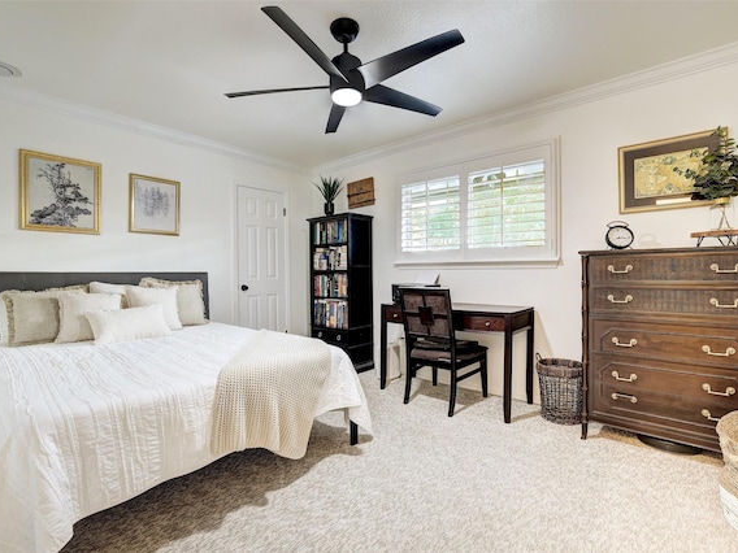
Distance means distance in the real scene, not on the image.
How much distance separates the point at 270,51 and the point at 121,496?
2.43m

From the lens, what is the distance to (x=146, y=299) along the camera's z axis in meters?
3.03

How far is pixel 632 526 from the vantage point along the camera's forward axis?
1.52 meters

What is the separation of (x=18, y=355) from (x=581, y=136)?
4083 millimetres

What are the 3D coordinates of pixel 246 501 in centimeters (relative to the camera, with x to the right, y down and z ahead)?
(-58, 108, 178)

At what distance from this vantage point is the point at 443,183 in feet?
11.9

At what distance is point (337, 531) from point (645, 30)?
10.1 ft

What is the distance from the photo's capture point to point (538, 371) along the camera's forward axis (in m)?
2.69

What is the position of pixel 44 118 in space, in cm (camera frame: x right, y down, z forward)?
(-256, -125, 299)

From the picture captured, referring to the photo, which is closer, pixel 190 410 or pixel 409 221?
pixel 190 410

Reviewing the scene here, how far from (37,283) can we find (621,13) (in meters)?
4.30

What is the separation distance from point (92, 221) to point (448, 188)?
319 centimetres

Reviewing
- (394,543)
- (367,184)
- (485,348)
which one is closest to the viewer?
(394,543)

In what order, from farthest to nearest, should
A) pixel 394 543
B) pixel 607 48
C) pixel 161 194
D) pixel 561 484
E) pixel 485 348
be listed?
pixel 161 194, pixel 485 348, pixel 607 48, pixel 561 484, pixel 394 543

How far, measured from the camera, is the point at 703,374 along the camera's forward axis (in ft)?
6.48

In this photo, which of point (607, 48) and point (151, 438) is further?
point (607, 48)

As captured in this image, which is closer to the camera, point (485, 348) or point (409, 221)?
point (485, 348)

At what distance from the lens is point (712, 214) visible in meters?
2.30

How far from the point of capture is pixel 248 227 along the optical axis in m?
4.28

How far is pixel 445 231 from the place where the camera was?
11.8 feet

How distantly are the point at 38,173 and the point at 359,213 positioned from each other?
285cm

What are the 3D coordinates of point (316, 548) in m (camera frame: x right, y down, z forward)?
(-0.21, 1.08, 1.46)

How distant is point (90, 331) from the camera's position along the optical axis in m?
2.69
